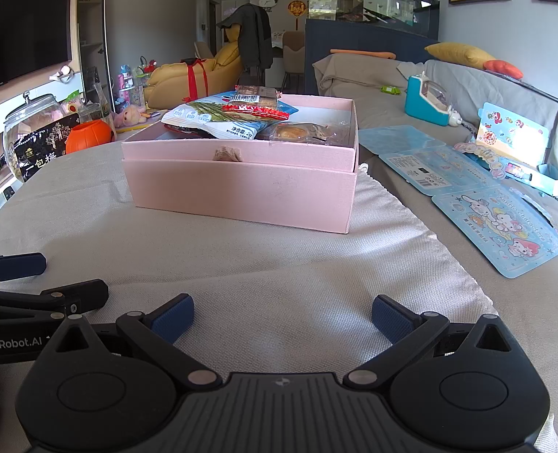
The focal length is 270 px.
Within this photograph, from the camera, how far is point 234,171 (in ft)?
0.624

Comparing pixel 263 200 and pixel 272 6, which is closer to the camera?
pixel 263 200

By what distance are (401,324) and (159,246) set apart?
0.563ft

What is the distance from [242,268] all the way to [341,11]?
214.3 centimetres

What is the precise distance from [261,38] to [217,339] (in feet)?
6.423

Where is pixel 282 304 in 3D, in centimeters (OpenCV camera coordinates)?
(0.2, 4.4, 15.1)

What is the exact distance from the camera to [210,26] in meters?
4.478

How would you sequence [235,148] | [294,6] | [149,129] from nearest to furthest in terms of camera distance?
1. [235,148]
2. [149,129]
3. [294,6]

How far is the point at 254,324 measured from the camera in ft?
0.460

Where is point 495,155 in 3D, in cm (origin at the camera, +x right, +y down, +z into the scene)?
(51.4, -17.5, 48.1)

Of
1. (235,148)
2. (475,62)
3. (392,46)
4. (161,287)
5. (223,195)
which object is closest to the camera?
(161,287)

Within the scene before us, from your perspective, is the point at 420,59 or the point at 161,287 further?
the point at 420,59

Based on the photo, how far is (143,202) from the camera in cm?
22.9

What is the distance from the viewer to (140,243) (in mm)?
195

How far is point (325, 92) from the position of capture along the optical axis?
1516 millimetres

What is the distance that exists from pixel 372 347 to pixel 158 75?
6.352 feet

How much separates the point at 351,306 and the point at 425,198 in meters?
0.355

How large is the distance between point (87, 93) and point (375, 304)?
284.9 cm

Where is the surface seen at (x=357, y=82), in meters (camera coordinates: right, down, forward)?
(0.461, -0.854, 1.406)

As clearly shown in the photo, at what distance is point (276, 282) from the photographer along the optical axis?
16.5cm

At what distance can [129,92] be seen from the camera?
8.586 ft

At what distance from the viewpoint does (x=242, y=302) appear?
15.3 centimetres
